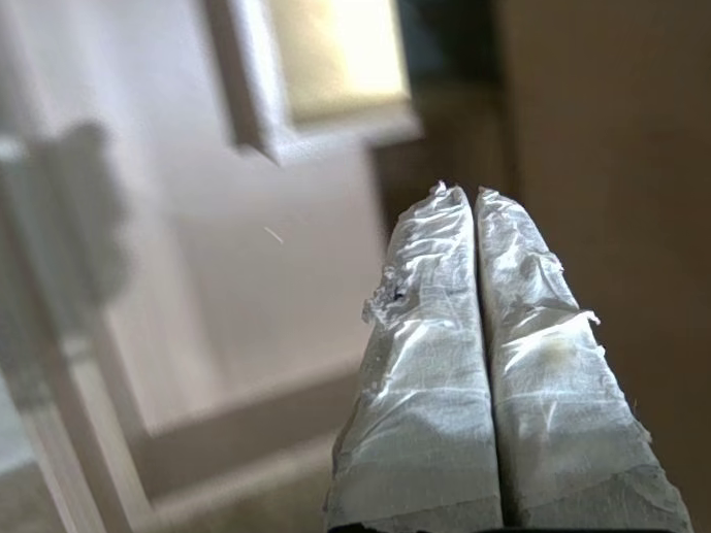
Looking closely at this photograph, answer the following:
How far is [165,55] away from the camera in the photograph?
1.917 ft

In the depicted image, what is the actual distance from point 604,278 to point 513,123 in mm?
133

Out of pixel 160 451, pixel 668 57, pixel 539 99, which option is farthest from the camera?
pixel 160 451

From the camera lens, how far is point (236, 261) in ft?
2.145

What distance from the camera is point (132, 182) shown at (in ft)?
1.981

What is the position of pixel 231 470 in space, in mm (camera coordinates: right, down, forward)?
(-109, 181, 606)

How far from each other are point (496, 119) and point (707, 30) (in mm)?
289

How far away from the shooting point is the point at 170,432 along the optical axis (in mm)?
658

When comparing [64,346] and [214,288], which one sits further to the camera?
[214,288]

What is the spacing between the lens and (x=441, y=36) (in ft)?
2.292

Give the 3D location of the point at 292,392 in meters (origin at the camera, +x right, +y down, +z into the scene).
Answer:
(-0.062, 0.126, 0.681)

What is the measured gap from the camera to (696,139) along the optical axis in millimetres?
314

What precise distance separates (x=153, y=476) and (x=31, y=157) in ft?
0.942

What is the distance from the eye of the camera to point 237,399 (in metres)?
0.688

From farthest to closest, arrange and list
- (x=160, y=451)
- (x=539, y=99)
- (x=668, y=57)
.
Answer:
(x=160, y=451), (x=539, y=99), (x=668, y=57)

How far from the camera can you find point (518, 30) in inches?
16.97

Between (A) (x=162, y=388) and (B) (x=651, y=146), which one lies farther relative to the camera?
(A) (x=162, y=388)

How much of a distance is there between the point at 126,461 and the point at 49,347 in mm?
123

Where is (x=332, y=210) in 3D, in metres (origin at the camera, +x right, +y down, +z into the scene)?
(-0.022, -0.056, 0.669)

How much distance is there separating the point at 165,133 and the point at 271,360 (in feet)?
0.805

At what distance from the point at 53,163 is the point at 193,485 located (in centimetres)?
29.9

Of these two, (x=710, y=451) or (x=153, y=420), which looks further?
(x=153, y=420)

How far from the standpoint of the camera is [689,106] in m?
0.312
